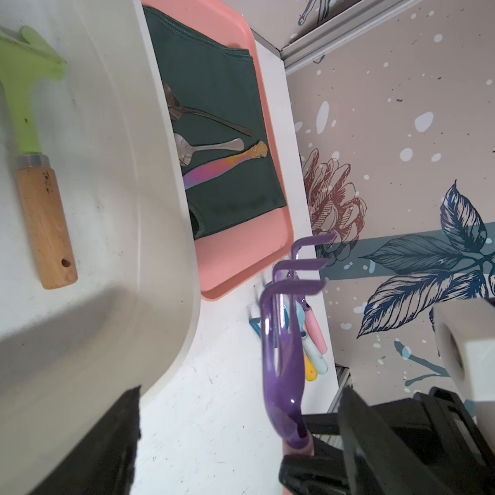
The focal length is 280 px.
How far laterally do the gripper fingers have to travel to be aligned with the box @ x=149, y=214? 7.6 centimeters left
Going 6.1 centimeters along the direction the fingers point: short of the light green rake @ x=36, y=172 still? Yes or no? Yes
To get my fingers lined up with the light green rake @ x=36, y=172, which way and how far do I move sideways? 13.7 centimeters left
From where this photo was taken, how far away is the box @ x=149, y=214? Roughly 23.3 centimeters
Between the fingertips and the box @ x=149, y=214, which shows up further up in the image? The box @ x=149, y=214
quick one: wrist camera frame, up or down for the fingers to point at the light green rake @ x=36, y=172 Up
